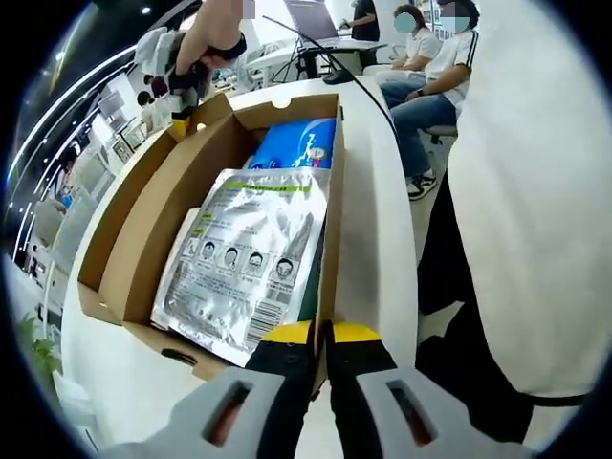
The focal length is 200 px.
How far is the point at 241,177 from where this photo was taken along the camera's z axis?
0.595 ft

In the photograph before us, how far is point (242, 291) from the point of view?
127 mm

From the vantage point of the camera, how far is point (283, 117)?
24.0 centimetres

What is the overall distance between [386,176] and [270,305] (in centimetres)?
20.9

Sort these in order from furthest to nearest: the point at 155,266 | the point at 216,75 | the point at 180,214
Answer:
the point at 216,75 > the point at 180,214 > the point at 155,266

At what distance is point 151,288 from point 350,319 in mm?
182

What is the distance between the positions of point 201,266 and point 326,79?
1.928 ft

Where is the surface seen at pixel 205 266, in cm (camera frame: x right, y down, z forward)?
(-8.7, 2.4, 14.0)

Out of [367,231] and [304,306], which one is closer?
[304,306]

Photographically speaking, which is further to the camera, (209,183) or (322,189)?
(209,183)

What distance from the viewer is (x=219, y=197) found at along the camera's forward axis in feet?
0.56

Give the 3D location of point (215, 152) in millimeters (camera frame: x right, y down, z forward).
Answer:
(-126, -103, 214)

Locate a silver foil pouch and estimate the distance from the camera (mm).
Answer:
[247, 253], 141 mm

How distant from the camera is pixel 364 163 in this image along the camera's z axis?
0.859 feet

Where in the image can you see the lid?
(129, 215)

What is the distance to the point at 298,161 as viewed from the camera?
0.19 meters

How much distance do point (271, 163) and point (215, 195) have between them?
0.07 metres

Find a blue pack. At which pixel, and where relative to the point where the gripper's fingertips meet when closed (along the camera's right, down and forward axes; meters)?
[297, 149], offset (-0.017, -0.140, 0.073)

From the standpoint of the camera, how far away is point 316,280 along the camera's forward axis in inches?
5.30

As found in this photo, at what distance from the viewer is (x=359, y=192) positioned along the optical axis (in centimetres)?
23.5

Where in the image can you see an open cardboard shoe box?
[336, 229]
